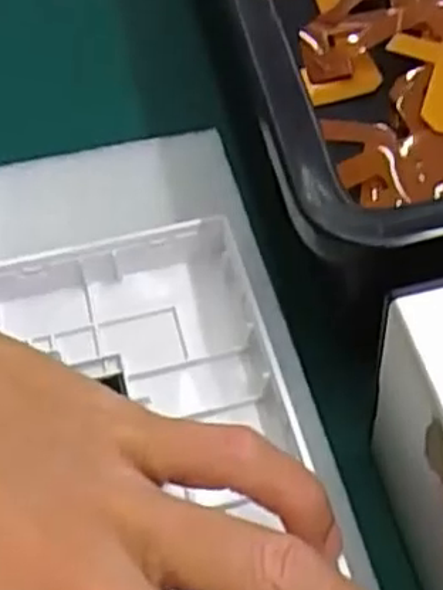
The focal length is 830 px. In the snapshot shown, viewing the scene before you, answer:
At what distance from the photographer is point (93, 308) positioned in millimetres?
292

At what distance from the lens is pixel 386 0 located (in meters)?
0.378

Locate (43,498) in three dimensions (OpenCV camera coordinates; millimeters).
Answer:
(-36, 41, 171)

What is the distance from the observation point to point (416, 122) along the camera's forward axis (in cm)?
32.1

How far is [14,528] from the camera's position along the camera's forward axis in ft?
0.540

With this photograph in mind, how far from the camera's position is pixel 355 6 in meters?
0.375

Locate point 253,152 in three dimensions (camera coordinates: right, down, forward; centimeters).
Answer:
(1.2, -5.0, 29.0)

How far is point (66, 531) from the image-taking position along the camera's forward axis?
16.9cm

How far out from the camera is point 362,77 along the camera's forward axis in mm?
343

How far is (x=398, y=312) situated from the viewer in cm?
18.7

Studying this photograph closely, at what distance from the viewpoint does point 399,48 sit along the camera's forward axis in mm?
343

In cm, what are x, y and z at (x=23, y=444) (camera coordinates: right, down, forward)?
(-4.1, 3.1, 17.7)
